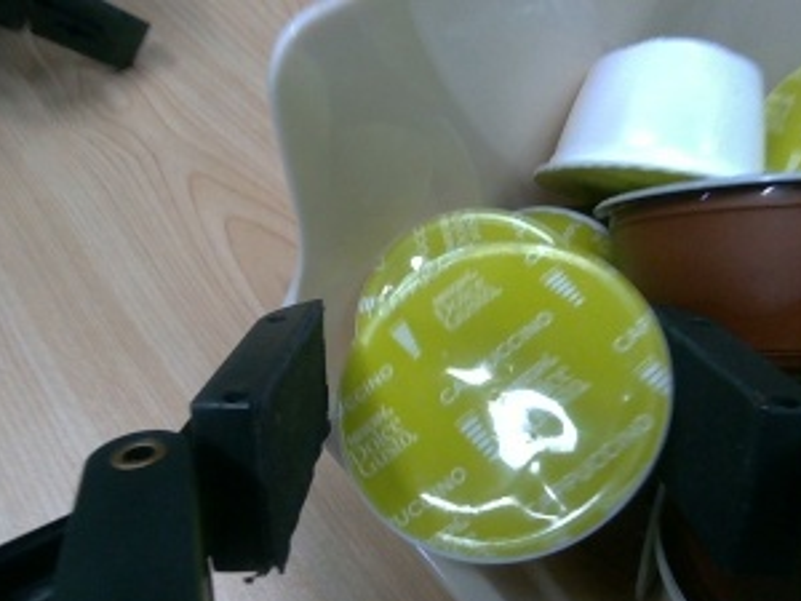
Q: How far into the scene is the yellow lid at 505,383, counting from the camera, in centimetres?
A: 8.5
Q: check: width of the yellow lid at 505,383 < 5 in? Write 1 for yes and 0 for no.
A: 1
